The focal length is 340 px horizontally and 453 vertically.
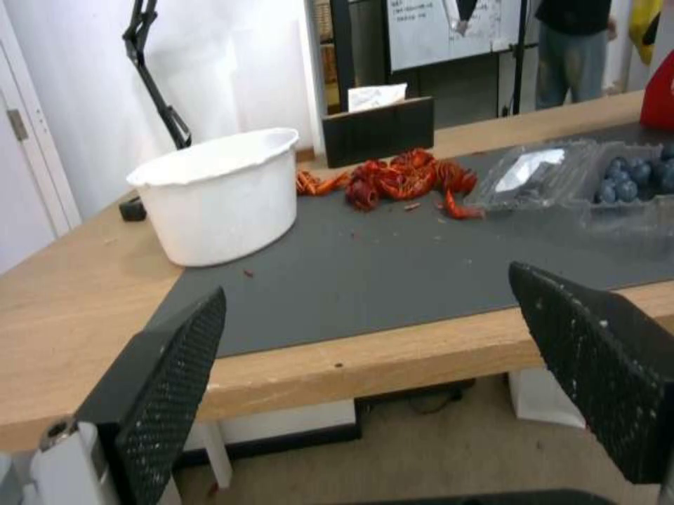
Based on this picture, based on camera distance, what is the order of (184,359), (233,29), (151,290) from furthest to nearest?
(233,29)
(151,290)
(184,359)

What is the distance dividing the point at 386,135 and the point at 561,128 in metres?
0.35

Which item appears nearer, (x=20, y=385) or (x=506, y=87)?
(x=20, y=385)

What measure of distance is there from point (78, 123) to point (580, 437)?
5.057 ft

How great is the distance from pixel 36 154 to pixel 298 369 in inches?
29.71

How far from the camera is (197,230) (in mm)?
397

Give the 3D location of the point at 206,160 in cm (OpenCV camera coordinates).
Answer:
(-21.5, -12.0, 56.3)

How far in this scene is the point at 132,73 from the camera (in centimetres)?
78.9

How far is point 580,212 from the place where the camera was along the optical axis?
0.35 m

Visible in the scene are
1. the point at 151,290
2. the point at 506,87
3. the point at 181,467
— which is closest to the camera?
the point at 151,290

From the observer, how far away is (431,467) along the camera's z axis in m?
1.04

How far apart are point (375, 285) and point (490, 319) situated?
0.10 m

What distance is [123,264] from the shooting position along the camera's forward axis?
18.84 inches

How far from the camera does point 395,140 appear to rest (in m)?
0.70

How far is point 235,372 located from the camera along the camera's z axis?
265mm

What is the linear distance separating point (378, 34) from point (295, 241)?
8.135 feet

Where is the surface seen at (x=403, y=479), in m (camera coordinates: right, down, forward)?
(0.204, 0.504, 1.029)

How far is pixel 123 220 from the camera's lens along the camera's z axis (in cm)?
65.4

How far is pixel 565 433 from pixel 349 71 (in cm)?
105.6

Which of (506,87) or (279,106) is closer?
(279,106)

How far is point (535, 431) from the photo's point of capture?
1.08 meters

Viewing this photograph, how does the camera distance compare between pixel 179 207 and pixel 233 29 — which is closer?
pixel 179 207

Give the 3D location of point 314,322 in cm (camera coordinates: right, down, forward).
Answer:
(-1.9, 4.3, 30.0)
